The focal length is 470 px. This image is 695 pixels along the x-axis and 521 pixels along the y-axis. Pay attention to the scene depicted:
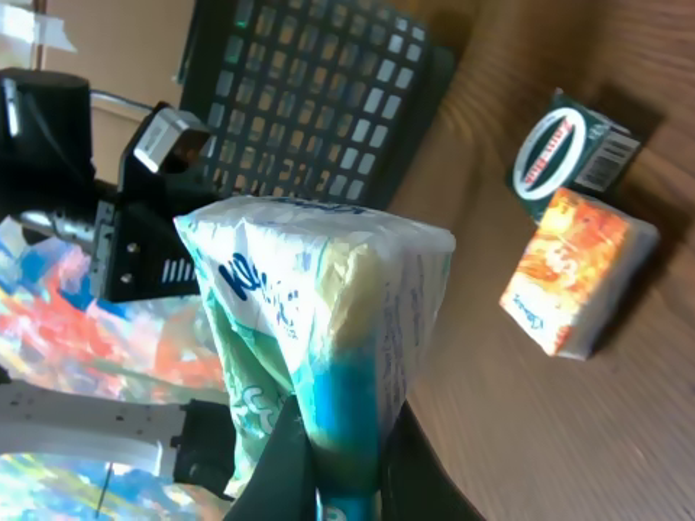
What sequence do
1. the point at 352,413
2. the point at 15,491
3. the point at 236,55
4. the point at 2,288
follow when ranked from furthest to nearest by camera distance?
1. the point at 15,491
2. the point at 2,288
3. the point at 236,55
4. the point at 352,413

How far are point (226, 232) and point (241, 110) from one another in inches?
17.95

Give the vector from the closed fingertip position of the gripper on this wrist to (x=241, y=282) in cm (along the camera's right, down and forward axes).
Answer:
(-1.7, -3.0, -0.5)

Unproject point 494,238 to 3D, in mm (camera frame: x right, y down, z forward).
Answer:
(109, -17, 353)

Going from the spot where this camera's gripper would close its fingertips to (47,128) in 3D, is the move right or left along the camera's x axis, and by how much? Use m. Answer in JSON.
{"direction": "left", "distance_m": 0.210}

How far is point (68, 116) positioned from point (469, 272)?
320 mm

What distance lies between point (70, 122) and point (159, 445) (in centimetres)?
33.2

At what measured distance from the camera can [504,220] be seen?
347 mm

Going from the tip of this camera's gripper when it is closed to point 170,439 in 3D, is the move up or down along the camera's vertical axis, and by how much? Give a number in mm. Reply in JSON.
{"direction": "down", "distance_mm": 156}

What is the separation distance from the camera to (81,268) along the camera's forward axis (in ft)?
3.428

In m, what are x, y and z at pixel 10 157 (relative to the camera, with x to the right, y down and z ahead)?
(-0.247, -0.076, 0.332)

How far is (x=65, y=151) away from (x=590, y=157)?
0.344m

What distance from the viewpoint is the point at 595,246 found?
0.217m

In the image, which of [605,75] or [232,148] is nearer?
[605,75]

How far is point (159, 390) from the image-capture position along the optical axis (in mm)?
1209

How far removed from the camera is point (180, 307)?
3.633ft

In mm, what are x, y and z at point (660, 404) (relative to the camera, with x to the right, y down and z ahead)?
(129, 59, 197)

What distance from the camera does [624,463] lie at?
0.203 m

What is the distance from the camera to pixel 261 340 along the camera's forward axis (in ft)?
0.306

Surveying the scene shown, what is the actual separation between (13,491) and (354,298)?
1.788 meters

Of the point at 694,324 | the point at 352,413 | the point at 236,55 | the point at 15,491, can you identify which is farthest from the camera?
the point at 15,491

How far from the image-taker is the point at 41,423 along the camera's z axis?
1.500ft

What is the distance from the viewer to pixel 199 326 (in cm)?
113.3

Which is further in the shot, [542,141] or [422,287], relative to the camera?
[542,141]

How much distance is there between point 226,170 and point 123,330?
0.763 metres

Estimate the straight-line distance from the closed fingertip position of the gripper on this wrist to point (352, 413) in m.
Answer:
0.028

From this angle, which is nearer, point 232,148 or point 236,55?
point 236,55
